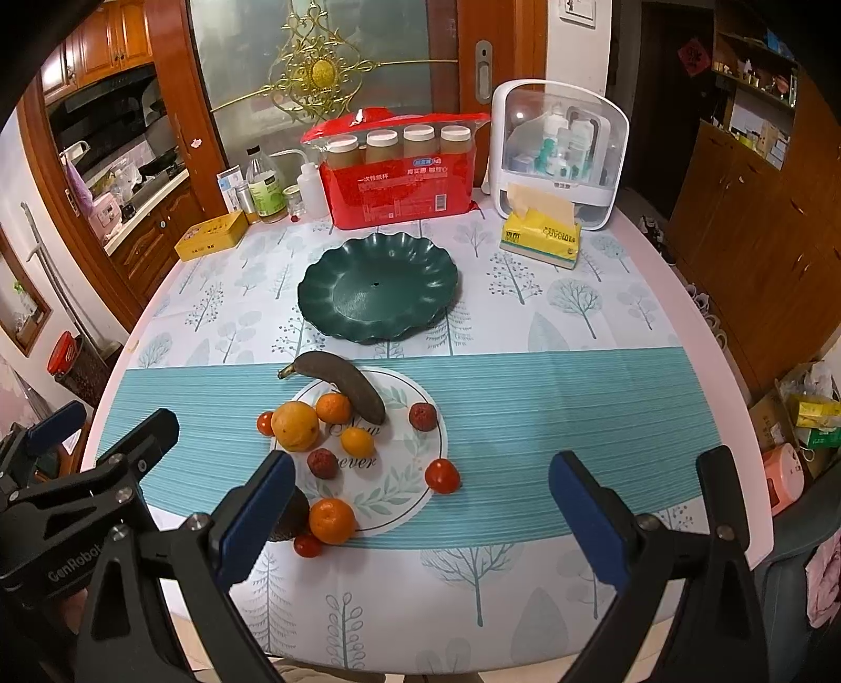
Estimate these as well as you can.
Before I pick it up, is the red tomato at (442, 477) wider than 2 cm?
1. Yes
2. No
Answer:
1
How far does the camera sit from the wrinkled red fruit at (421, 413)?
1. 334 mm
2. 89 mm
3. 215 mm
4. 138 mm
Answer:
1
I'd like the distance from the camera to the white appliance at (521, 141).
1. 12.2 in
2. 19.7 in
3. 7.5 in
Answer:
2
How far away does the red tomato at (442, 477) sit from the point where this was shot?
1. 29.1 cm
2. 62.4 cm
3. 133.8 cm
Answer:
1
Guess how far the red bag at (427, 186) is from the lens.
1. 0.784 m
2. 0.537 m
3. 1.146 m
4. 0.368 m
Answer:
2
